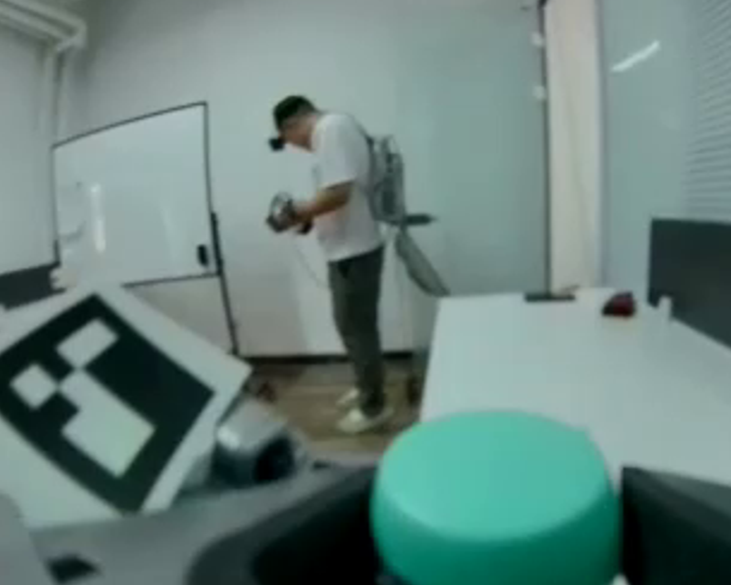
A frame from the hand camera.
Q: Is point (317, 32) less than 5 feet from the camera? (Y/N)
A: N
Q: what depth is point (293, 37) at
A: About 7.9 feet from the camera.
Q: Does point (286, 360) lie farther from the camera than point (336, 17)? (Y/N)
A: Y
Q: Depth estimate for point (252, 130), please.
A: It's 8.6 feet away.
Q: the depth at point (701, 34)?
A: It's 1.5 feet away.
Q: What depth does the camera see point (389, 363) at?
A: It's about 8.9 feet away.
